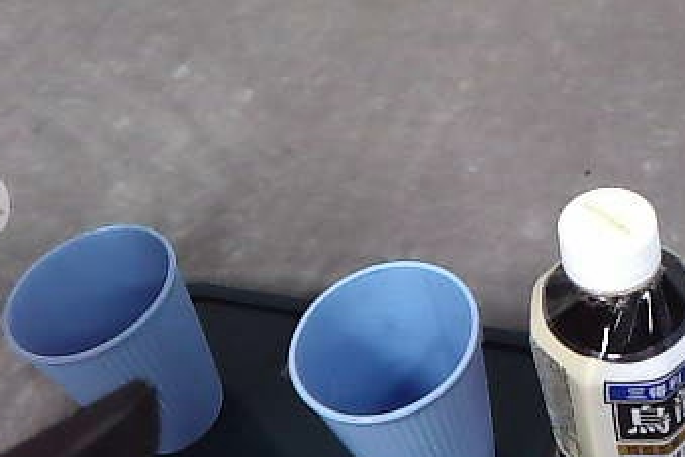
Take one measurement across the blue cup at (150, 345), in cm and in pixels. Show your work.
Physical span ≈ 12.0 cm
Edges: (43, 254), (220, 405)
Apparent span = √((220 − 43)² + (405 − 254)²) = 233 px
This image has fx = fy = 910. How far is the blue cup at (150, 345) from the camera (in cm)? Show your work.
Distance = focal length × physical span ÷ apparent span = 910 × 12.0 ÷ 233 = 46.9 cm
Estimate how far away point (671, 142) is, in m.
0.590
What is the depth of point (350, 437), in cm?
37.6
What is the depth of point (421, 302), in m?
0.422
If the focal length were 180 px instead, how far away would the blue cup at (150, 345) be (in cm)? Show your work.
Distance = focal length × physical span ÷ apparent span = 180 × 12.0 ÷ 233 = 9.3 cm
